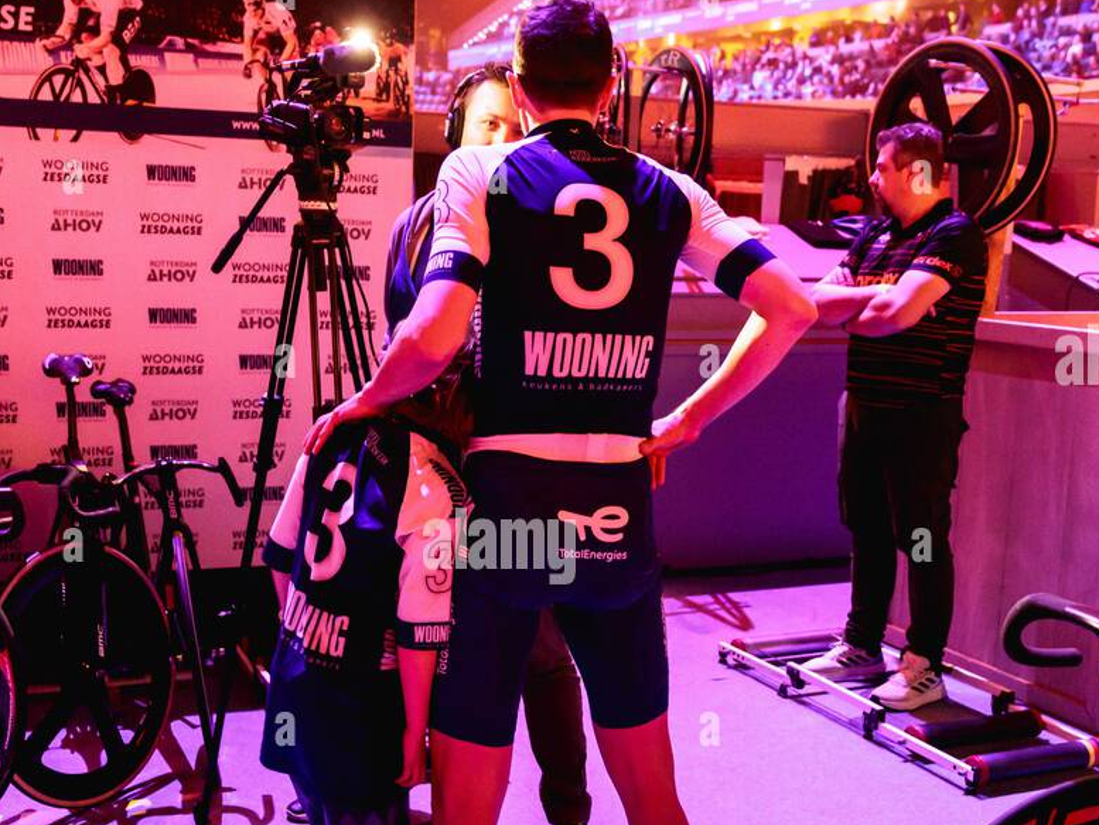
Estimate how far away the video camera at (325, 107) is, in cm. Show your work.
Opposite edges: (342, 41), (342, 161)
True span ≈ 28.6 cm
Span in the image = 161 − 41 = 120 px
Focal length ≈ 1360 px
Depth = focal length × true span / span in the image = 1360 × 28.6 / 120 = 324.1 cm
